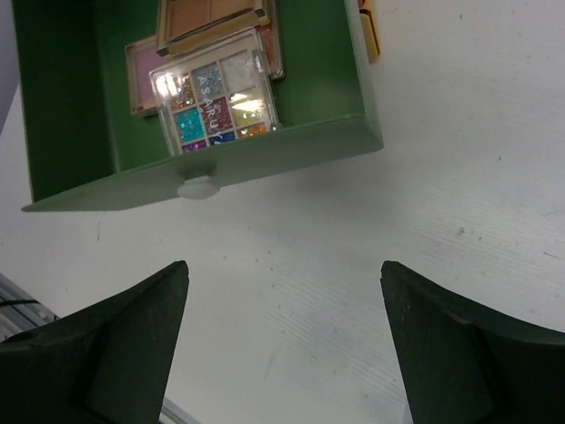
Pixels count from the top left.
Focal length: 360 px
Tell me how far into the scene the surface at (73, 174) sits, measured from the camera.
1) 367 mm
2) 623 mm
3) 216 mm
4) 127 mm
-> 3
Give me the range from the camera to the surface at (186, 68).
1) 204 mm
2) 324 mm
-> 1
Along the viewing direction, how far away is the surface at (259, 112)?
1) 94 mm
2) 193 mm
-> 2
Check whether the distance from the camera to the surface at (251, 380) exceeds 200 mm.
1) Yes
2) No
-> 1
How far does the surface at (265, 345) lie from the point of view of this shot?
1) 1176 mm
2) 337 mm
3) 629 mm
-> 2
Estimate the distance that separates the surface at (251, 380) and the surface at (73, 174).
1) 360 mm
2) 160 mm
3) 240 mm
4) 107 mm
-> 3
